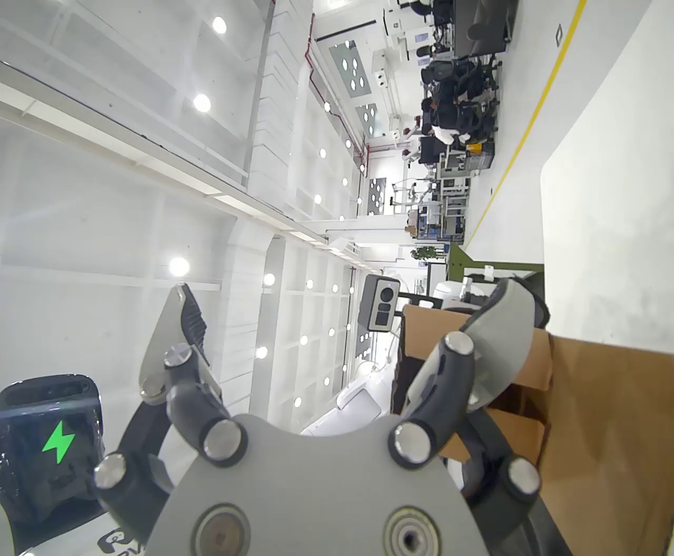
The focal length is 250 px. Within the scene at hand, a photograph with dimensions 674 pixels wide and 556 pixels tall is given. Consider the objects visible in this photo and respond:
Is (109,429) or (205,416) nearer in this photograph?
(205,416)

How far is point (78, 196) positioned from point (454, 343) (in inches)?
164.23

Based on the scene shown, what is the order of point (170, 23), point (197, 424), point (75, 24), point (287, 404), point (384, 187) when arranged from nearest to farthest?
point (197, 424), point (75, 24), point (170, 23), point (287, 404), point (384, 187)

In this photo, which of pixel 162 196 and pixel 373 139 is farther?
pixel 373 139

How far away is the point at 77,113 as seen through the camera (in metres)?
2.403

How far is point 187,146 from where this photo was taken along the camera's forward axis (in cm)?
354.3

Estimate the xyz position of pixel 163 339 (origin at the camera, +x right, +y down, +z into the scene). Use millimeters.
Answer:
(-61, 26, 94)

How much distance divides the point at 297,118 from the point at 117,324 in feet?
14.520

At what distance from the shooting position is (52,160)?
8.587ft

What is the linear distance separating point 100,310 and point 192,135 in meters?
2.701

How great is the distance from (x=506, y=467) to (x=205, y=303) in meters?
4.484

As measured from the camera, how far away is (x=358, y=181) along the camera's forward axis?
6450mm

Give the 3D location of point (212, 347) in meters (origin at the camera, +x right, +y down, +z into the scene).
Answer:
(-1.804, 1.242, 4.005)

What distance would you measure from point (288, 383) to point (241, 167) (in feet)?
14.060

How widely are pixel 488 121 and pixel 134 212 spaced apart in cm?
464.4

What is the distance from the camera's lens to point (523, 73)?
195.9 cm

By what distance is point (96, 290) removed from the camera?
300.9 centimetres

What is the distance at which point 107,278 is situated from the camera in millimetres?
3102

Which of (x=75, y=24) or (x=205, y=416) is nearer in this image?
(x=205, y=416)

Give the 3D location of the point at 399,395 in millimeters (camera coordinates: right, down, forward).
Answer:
(46, 78, 154)

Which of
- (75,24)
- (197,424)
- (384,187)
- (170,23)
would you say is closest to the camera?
(197,424)

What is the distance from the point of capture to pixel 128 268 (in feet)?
10.838

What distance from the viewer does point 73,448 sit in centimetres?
35.0
